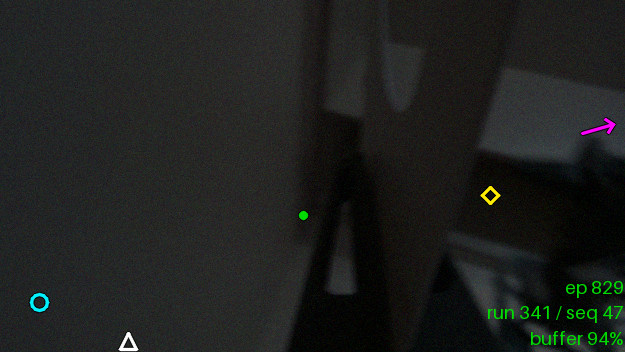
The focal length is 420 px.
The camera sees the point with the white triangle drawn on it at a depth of 527 millimeters.
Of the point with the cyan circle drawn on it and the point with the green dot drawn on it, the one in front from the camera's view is the point with the cyan circle drawn on it.
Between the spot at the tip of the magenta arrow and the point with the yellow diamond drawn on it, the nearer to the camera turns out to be the spot at the tip of the magenta arrow.
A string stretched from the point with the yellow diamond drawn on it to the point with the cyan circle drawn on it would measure 1298 millimeters.
